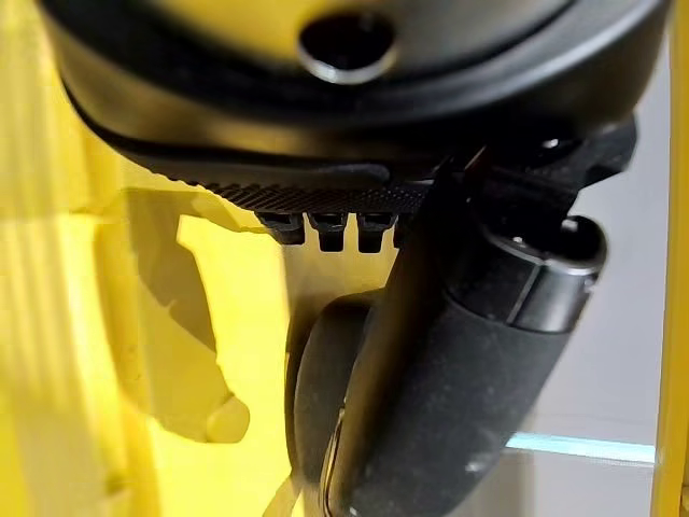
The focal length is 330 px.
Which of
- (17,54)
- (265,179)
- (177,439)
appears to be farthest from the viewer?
(177,439)

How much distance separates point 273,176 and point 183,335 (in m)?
0.09

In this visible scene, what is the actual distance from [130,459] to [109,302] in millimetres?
57

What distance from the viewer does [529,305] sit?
5.8 cm

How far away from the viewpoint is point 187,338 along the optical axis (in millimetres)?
131

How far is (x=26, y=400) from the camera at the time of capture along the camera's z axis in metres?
0.10

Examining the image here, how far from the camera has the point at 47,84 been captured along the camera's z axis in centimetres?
10.0

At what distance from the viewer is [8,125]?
100 millimetres

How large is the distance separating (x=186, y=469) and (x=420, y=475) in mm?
106

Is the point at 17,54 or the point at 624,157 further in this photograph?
the point at 17,54

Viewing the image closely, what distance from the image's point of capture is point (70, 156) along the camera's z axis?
4.05 inches

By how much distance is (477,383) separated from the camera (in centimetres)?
6.7

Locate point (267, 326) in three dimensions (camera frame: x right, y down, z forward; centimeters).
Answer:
(-4.8, 2.8, 17.2)

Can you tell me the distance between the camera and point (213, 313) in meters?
0.14

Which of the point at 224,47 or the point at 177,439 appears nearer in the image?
the point at 224,47

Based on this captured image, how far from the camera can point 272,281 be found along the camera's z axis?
0.17 m

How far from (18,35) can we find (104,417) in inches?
4.97

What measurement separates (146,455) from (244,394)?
4.6 cm

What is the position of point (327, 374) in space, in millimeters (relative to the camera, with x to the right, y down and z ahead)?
(-17, 54, 174)

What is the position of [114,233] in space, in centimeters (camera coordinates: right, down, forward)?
(-8.2, -1.3, 10.9)

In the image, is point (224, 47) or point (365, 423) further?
point (365, 423)

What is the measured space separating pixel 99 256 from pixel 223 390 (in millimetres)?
75

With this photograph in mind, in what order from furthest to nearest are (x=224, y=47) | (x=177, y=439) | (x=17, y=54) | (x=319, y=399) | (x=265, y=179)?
(x=319, y=399) → (x=177, y=439) → (x=17, y=54) → (x=265, y=179) → (x=224, y=47)
